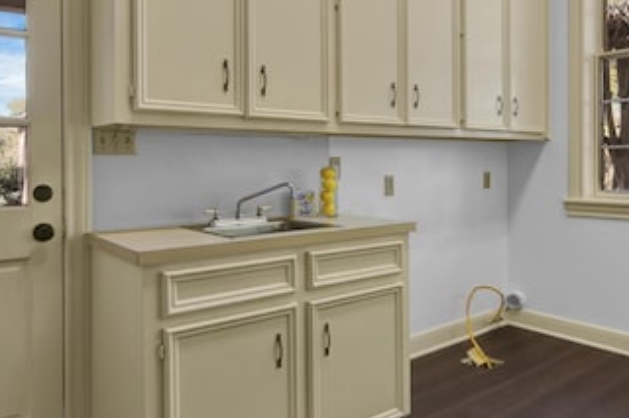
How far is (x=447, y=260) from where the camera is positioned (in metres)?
3.59

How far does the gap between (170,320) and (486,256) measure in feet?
8.40

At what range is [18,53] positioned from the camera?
2.09m

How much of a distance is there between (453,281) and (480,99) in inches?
47.0

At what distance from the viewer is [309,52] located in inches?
93.4

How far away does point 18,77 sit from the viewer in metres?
2.09

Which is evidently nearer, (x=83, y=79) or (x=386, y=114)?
(x=83, y=79)

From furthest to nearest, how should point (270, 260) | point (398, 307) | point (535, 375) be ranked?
point (535, 375) → point (398, 307) → point (270, 260)

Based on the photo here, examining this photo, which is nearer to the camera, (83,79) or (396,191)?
(83,79)

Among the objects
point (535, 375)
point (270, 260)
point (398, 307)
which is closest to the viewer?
point (270, 260)

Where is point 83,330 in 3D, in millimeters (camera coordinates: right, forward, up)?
(-874, 2261, -456)

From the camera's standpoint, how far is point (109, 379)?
83.4 inches

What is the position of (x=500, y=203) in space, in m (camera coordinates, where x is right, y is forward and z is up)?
(1.32, 3.92, 0.05)

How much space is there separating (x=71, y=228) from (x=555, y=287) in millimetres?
2958

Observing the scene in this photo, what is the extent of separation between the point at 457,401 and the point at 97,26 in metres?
2.32

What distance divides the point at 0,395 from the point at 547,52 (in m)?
3.49

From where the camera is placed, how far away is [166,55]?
199cm

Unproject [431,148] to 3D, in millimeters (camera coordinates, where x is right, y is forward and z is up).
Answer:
(735, 3464, 386)

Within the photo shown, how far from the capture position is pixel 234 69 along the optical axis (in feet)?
7.09

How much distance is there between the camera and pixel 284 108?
2.31 metres

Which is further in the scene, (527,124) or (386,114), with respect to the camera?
(527,124)

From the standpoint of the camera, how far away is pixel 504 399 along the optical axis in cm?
281

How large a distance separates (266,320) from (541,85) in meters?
2.55
